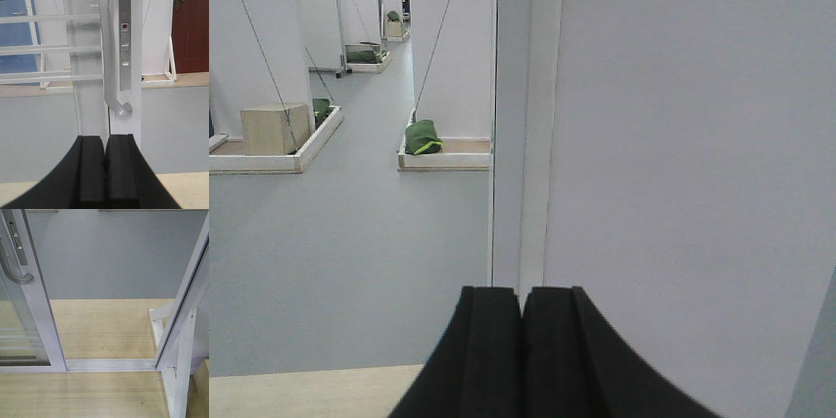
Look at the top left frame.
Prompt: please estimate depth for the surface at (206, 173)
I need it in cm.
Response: 126.1 centimetres

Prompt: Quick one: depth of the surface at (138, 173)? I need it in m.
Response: 0.083 metres

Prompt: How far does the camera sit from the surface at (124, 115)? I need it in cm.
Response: 53.9 centimetres

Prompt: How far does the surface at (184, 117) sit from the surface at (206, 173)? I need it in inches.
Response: 32.5 inches

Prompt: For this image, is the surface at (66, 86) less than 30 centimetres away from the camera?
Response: no

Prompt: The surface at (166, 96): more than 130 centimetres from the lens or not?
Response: yes

